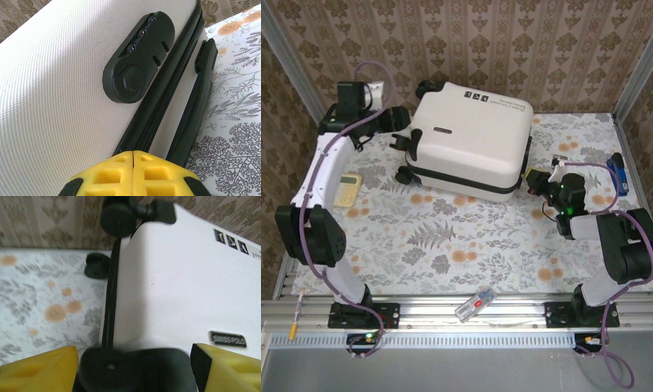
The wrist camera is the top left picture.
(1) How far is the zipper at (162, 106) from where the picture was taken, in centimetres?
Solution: 12.5 cm
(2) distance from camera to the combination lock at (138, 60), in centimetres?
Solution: 10.3 cm
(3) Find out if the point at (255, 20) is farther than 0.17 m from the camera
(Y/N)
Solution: Y
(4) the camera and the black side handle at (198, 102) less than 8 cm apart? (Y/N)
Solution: N
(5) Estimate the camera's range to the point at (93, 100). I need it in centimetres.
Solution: 9.3 cm
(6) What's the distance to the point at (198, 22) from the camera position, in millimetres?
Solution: 177 mm
